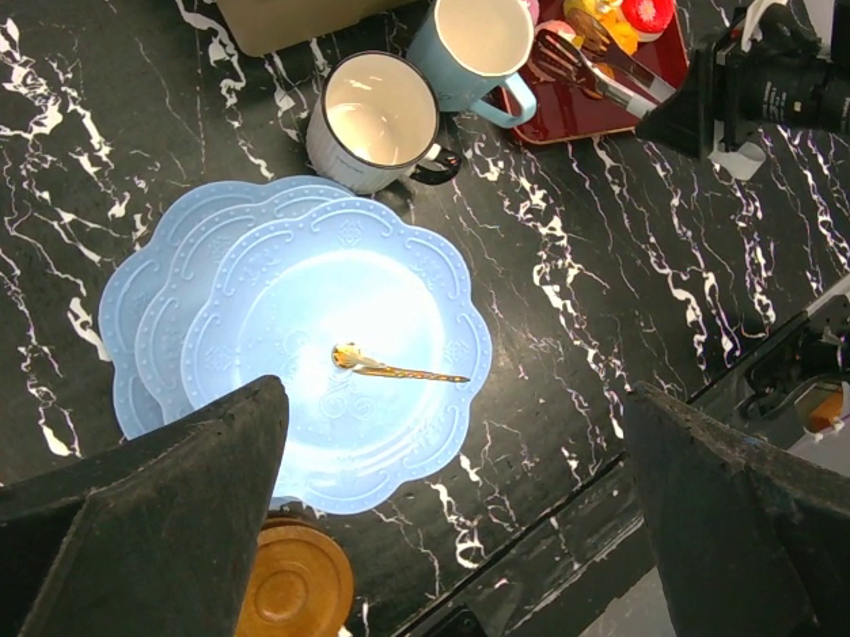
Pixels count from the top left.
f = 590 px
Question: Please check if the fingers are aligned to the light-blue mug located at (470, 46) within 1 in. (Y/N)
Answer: N

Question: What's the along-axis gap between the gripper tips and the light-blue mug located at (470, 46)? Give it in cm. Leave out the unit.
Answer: 36.0

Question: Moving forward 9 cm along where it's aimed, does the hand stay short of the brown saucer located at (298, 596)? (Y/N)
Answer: N

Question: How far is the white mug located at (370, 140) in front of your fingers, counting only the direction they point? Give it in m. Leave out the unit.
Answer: 0.289

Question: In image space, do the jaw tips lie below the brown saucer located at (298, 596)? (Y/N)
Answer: N

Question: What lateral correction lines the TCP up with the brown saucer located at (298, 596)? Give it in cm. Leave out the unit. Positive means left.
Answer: 12.5

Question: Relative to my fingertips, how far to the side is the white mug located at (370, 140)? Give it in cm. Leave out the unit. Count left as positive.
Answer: 6.5

